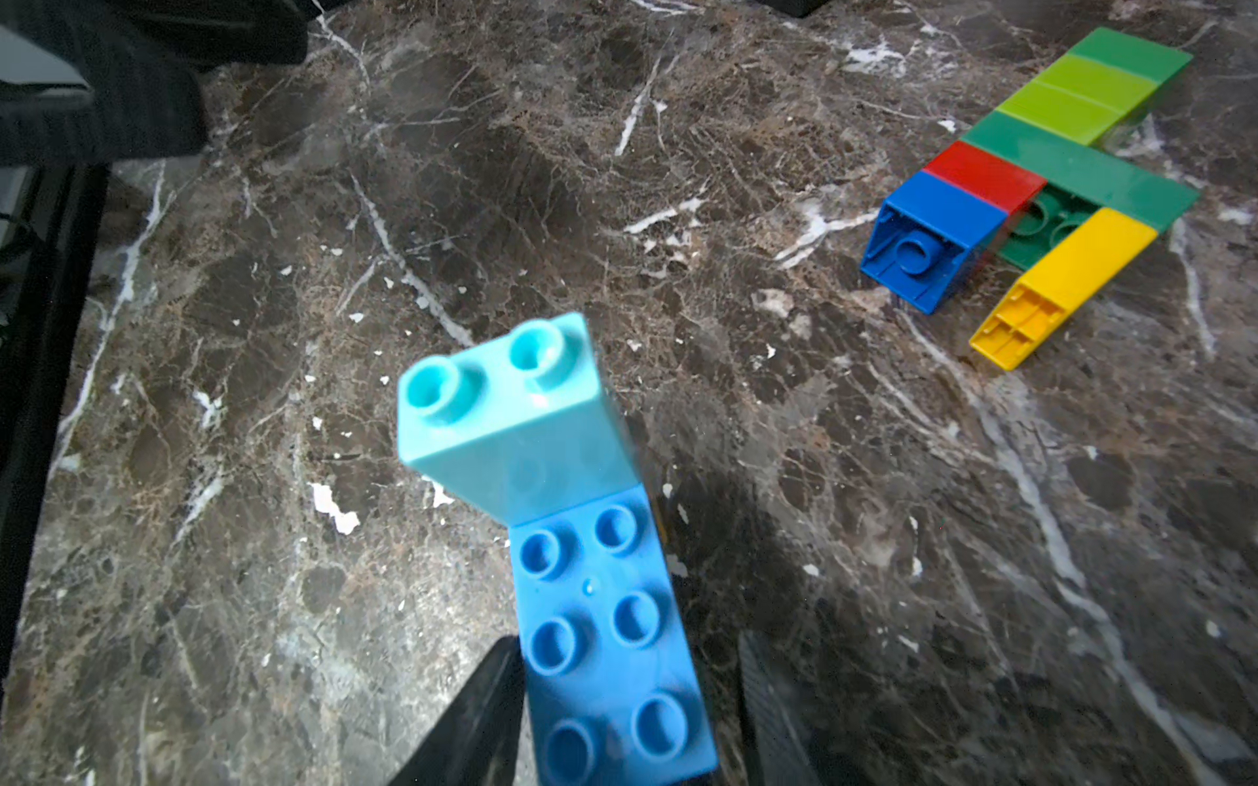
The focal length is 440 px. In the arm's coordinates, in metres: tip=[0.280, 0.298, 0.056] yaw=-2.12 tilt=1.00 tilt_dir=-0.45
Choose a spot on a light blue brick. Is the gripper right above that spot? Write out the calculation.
Light blue brick: pixel (504, 421)
Going straight down, the gripper lands at: (624, 655)
Gap right in the image ≈ -0.010 m
Gap up in the image ≈ 0.026 m
Image right, in the arm's axes = (cos(yaw), sin(yaw)) = (cos(-2.12), sin(-2.12)) = (-0.522, -0.853)
Image up, in the arm's axes = (-sin(yaw), cos(yaw)) = (0.853, -0.522)
Move = gap right × image right + gap up × image up = -0.010 × (-0.522, -0.853) + 0.026 × (0.853, -0.522) = (0.027, -0.005) m
Target = tip + move = (0.280, 0.298) + (0.027, -0.005) = (0.307, 0.293) m
Distance to move = √(0.027² + (-0.005)²) = 0.027 m
Lined up (within 0.02 m)? 0.027 ≥ 0.02, so no
